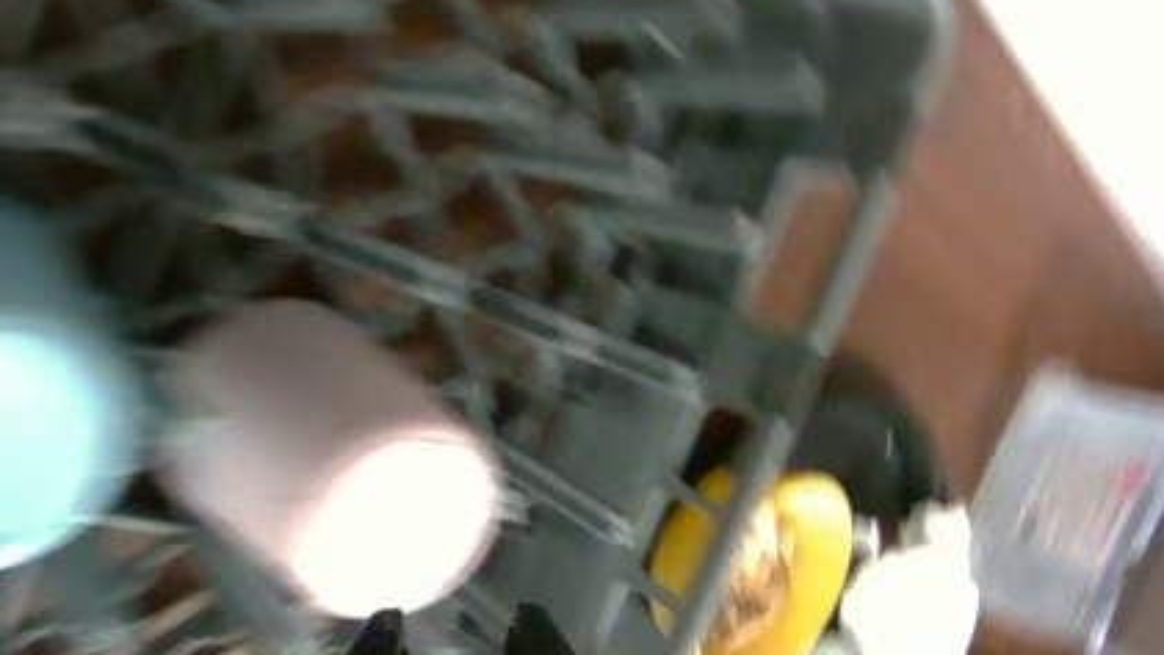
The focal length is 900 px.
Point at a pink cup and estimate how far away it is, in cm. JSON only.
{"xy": [333, 487], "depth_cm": 21.4}
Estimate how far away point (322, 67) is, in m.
0.29
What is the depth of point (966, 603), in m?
0.57
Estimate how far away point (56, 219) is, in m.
0.25
